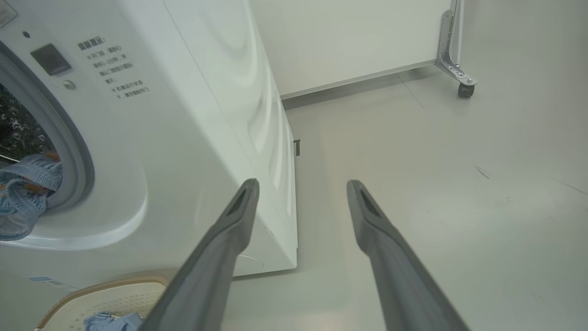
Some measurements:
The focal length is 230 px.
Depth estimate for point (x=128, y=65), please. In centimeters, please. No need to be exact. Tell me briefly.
From the viewpoint of this photo, point (x=128, y=65) is 16 cm away.
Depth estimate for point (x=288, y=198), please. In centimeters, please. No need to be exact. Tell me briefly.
From the viewpoint of this photo, point (x=288, y=198) is 47 cm away.
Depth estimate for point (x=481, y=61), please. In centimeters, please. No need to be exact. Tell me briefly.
From the viewpoint of this photo, point (x=481, y=61) is 79 cm away.
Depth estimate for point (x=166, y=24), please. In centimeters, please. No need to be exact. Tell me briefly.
From the viewpoint of this photo, point (x=166, y=24) is 17 cm away.
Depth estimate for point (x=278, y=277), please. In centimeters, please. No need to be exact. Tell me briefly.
From the viewpoint of this photo, point (x=278, y=277) is 44 cm away.
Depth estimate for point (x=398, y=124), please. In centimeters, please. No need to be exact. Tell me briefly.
From the viewpoint of this photo, point (x=398, y=124) is 67 cm away.
